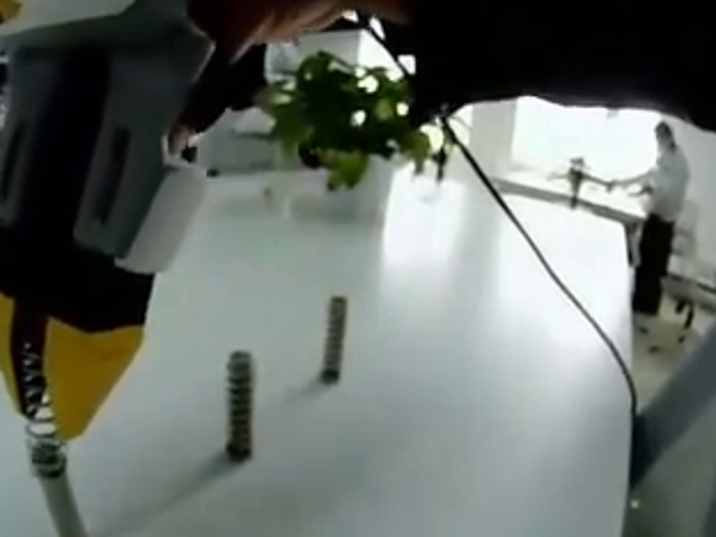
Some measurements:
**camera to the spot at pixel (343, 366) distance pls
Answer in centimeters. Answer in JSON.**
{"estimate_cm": 35.3}

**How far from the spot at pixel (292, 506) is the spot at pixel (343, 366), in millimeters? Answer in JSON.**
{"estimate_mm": 152}

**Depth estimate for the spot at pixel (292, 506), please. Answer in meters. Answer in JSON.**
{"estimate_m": 0.208}

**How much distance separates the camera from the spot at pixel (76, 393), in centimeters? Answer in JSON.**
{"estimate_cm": 12.3}

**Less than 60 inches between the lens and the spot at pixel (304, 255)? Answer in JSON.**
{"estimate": true}

